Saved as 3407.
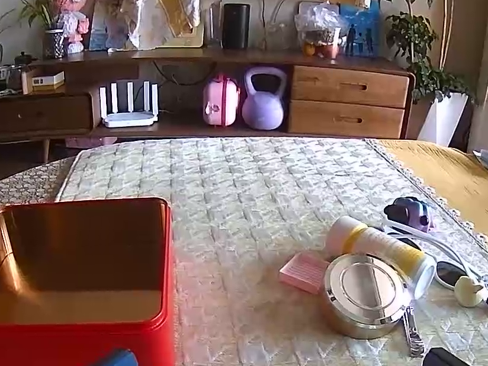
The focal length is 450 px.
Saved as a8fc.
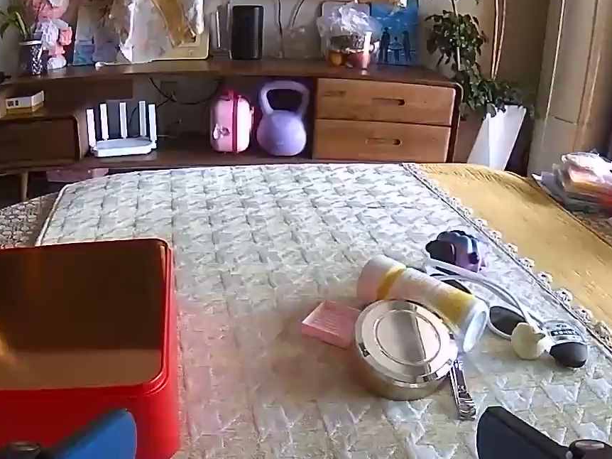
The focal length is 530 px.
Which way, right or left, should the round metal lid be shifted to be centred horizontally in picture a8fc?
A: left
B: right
A
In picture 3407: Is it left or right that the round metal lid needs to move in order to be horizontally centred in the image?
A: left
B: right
A
